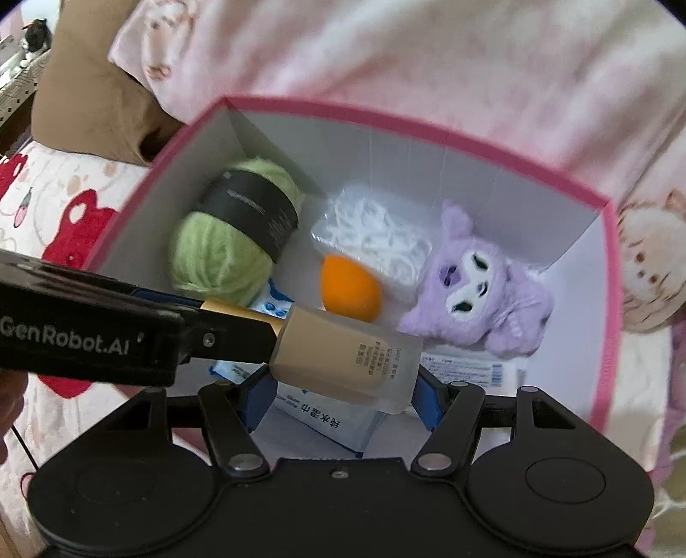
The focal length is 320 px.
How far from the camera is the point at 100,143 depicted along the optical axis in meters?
0.318

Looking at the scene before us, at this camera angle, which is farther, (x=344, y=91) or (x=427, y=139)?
(x=344, y=91)

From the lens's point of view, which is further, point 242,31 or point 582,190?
point 242,31

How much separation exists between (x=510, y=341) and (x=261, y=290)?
0.584 feet

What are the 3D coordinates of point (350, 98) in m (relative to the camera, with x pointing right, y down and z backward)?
(0.008, -0.155, -0.214)

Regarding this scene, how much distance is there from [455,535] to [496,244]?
0.228 m

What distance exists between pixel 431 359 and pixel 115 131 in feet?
1.437

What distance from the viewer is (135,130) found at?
270mm

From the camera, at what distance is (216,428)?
6.9 cm

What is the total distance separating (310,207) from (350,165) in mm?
61

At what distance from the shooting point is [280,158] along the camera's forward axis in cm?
24.5

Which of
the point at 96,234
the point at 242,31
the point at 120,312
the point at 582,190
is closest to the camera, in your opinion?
the point at 120,312

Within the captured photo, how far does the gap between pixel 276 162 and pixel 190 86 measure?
0.127 metres

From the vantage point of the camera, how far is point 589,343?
13.4cm

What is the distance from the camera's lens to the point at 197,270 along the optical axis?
19.2 centimetres

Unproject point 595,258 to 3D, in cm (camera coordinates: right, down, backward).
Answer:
(15.5, -2.4, -14.8)

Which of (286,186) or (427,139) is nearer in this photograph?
(427,139)

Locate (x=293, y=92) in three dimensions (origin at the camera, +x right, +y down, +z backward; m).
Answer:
(-0.038, -0.169, -0.222)

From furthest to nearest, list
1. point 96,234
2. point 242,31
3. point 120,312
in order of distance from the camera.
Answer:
point 96,234 → point 242,31 → point 120,312

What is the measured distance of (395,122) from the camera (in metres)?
0.172

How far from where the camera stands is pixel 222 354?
4.33 inches

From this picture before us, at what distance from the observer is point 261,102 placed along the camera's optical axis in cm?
19.4

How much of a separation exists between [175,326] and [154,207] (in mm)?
161
